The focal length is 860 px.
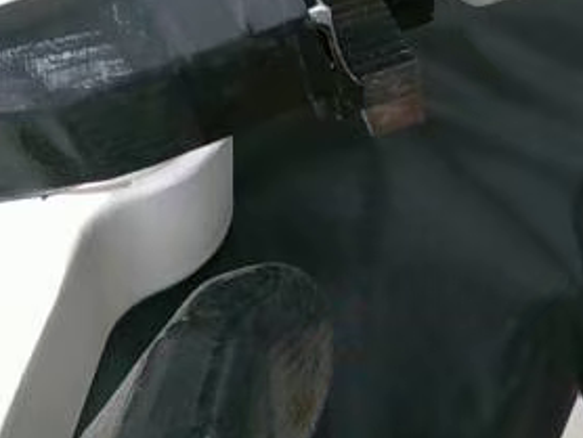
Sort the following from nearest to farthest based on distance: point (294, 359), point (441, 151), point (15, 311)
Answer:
point (294, 359) → point (15, 311) → point (441, 151)

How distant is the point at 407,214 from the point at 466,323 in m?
0.033

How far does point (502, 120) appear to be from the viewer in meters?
0.223

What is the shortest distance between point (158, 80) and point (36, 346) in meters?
0.064

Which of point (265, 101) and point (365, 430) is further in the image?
point (365, 430)

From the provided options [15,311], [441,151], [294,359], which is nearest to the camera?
[294,359]

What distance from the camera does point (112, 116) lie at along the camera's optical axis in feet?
0.353

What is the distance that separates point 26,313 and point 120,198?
0.096ft

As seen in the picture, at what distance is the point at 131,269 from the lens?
182 mm

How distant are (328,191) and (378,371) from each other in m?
0.052

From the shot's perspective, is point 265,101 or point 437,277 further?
point 437,277

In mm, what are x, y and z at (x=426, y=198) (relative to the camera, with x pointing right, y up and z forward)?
(33, 5, 205)

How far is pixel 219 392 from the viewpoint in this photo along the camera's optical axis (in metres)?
0.069

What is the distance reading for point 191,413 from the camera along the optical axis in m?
0.066

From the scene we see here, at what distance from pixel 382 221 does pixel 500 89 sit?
0.194 feet

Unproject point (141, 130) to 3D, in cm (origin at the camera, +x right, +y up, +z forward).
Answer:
(-1.9, 1.1, 11.1)

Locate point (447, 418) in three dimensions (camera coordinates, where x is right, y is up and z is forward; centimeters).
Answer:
(3.1, -4.0, 16.7)

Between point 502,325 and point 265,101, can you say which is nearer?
point 265,101

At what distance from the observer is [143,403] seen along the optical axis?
6.9 cm

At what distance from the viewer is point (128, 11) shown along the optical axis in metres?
0.108

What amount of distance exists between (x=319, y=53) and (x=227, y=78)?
1.3 cm

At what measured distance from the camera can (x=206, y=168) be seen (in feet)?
0.587

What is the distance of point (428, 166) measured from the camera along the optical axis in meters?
0.212
